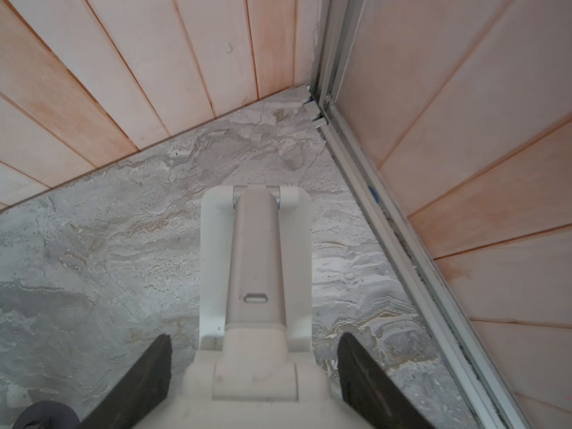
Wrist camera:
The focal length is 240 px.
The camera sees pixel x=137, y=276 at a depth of 258 millimeters.
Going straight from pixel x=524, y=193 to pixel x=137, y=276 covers 360 millimeters.
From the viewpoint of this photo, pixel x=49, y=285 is 250 millimeters away.
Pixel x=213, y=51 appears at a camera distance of 255 millimeters.
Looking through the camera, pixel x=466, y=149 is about 229 millimeters away.
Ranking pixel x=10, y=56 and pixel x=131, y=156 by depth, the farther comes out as pixel x=131, y=156.
